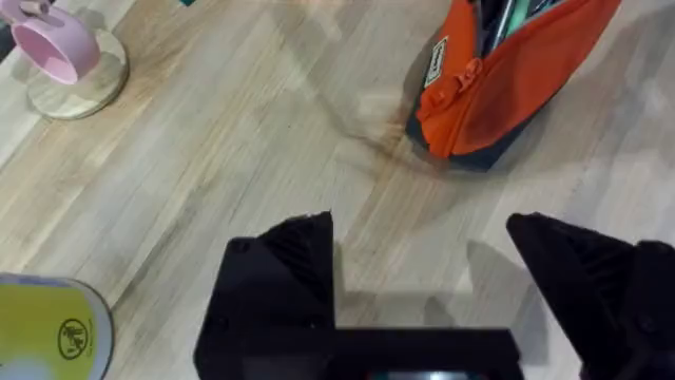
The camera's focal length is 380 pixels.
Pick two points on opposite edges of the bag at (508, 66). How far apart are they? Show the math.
True size ≈ 9.5 cm
Edges: (444, 25), (553, 94)
Size in the image = √((553 - 444)² + (94 - 25)²) = 129 px
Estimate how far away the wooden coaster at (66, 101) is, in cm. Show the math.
True size ≈ 9.8 cm
Edges: (38, 111), (124, 52)
Size in the image = √((124 - 38)² + (111 - 52)²) = 104 px
Distance from the camera = focal length · true size / size in the image = 380 · 9.8 / 104 = 35.8 cm
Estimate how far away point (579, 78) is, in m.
0.324
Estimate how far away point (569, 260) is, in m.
0.154
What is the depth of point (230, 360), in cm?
8.1
